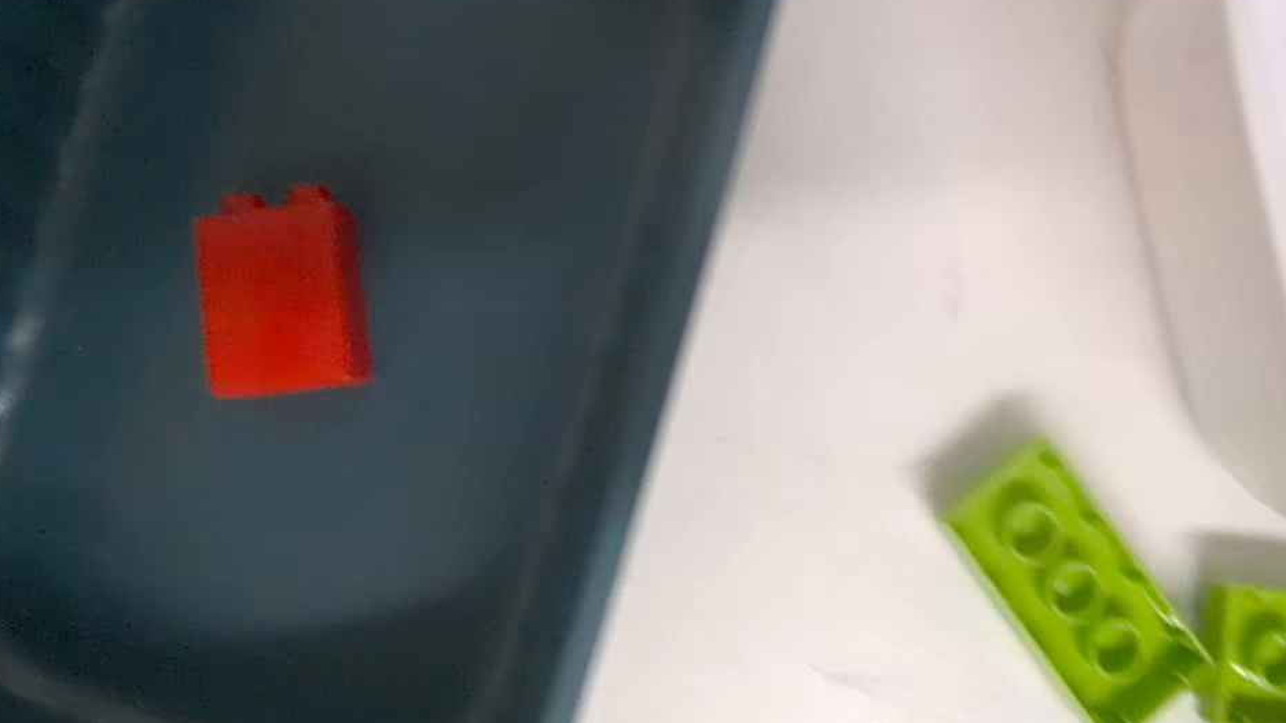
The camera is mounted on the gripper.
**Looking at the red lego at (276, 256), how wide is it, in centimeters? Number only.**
3.5

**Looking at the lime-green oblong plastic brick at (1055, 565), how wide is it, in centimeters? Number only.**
3.1

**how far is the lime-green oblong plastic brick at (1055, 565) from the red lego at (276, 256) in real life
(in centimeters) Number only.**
19.3

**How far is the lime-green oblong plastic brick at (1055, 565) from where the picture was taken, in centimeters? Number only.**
22.2

